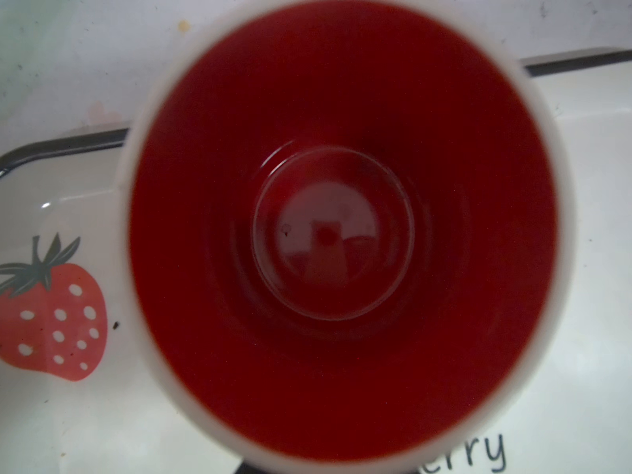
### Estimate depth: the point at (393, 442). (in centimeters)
about 5.2 centimeters

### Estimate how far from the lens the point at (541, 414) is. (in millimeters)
about 125 millimeters

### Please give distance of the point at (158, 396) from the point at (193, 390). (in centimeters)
about 10.5 centimeters

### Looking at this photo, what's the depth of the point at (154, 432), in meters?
about 0.130 meters

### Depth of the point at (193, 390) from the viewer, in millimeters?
about 50 millimeters

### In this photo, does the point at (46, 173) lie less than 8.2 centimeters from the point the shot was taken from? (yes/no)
no

